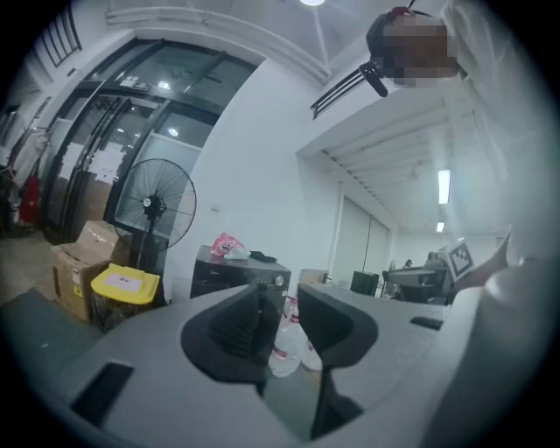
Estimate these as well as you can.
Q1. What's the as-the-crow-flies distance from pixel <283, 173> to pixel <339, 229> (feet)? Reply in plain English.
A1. Looks like 4.7 feet.

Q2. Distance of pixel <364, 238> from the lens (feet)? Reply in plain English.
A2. Approximately 10.6 feet.

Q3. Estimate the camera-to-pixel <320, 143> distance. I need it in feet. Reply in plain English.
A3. I'd estimate 5.1 feet.

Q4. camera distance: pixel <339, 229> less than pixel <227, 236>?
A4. no

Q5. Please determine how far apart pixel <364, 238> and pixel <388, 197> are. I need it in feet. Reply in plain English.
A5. Estimated: 4.2 feet.

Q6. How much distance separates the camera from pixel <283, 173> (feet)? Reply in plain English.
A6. Maybe 5.8 feet.

